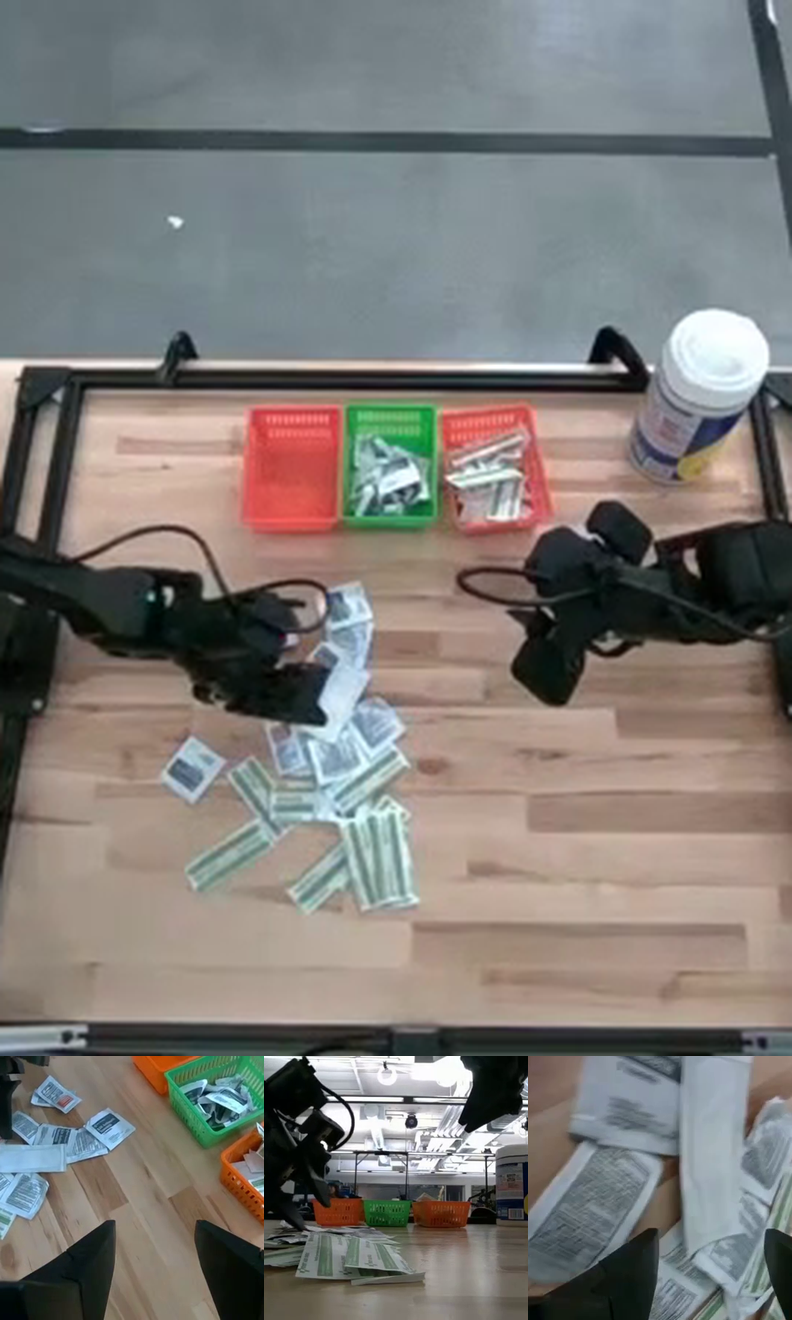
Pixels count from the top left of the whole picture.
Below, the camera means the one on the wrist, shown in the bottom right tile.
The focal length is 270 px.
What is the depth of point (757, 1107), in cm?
13.4
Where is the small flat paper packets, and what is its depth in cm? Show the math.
Location: (590, 1210)
Edges: (533, 1280), (636, 1150)
Span in the image = sqrt((636 - 533)^2 + (1280 - 1150)^2) = 166 px
Physical span: about 5.6 cm
Depth = focal length * physical span / span in the image = 270 * 5.6 / 166 = 9.1 cm
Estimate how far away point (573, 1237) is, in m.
0.093
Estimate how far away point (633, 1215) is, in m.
0.105
